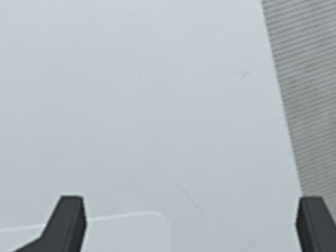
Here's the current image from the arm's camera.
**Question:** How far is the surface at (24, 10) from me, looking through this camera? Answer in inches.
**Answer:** approximately 6.7 inches

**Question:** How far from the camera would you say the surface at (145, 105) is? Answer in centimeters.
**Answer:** approximately 19.2 centimeters

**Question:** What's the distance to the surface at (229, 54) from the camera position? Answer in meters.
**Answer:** approximately 0.191 meters

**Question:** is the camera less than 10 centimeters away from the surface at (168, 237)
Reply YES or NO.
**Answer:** NO

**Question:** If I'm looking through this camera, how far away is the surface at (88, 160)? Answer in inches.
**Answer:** approximately 7.7 inches

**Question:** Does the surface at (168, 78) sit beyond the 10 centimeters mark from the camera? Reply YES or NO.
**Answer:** YES

